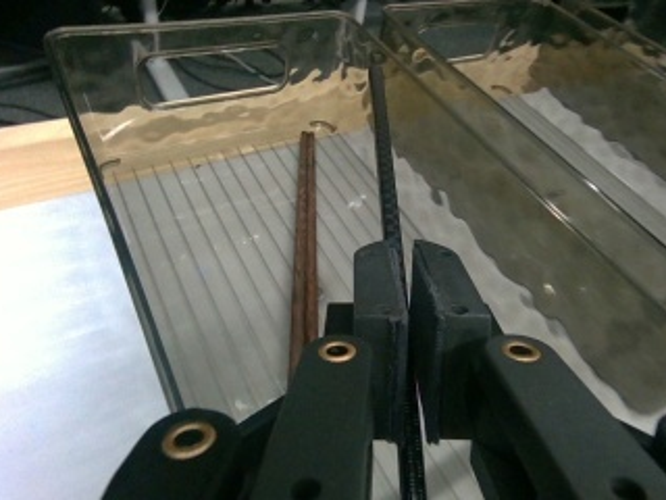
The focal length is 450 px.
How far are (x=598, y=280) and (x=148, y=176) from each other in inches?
9.11

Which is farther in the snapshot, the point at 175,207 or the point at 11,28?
the point at 11,28

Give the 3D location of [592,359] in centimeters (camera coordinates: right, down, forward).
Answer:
(12.9, 5.4, 21.6)

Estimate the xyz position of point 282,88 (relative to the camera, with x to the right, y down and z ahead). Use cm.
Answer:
(-3.1, -9.9, 27.8)

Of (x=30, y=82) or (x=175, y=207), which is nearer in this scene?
(x=175, y=207)

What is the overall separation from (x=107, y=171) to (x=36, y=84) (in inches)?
54.47

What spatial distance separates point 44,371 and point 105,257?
5.8 cm

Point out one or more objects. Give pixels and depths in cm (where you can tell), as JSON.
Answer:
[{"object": "black chopstick", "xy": [388, 169]}, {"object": "brown wooden chopstick", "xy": [309, 238], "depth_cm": 24.3}]

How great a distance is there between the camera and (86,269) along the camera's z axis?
0.217 meters

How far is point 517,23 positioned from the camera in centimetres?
34.5

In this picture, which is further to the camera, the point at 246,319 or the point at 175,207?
the point at 175,207

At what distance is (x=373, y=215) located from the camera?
0.863ft

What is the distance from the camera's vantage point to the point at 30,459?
0.166 meters

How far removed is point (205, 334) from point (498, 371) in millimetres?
163

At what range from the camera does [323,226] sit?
0.832 feet

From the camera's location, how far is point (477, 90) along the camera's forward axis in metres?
0.228

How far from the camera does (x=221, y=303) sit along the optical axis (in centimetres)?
21.5

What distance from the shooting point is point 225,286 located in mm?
221
